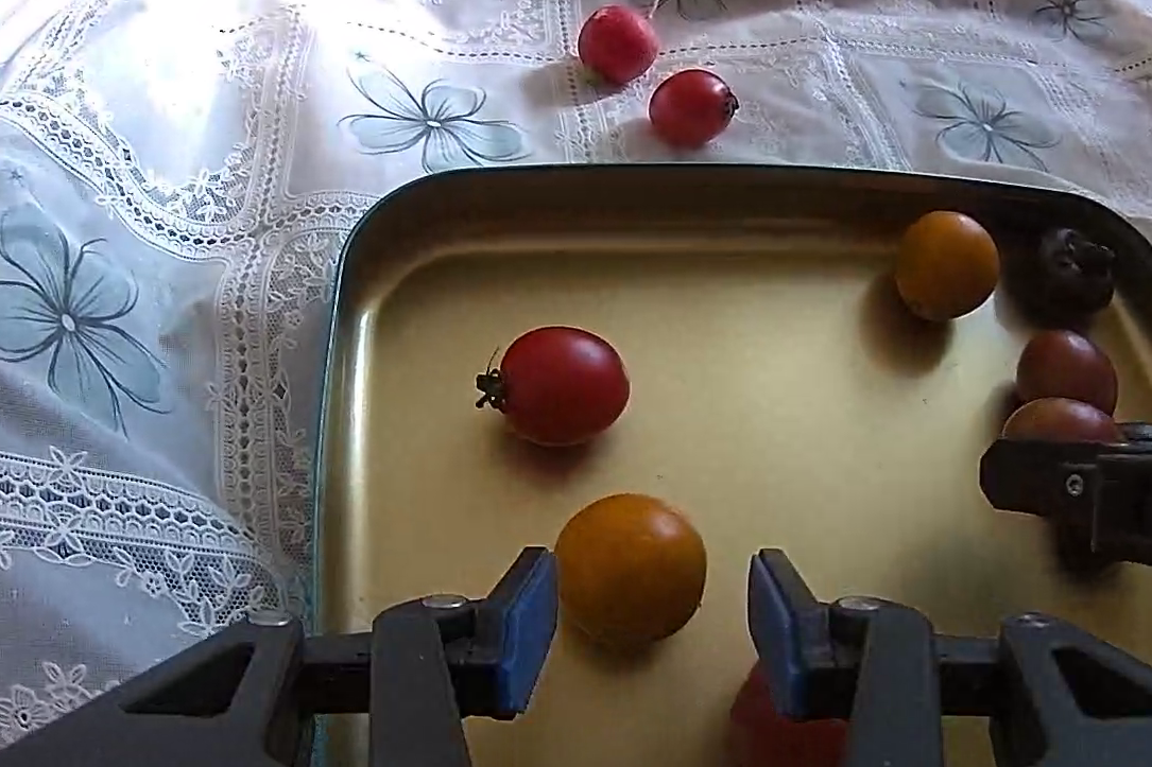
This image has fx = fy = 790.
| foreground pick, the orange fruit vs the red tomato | the orange fruit |
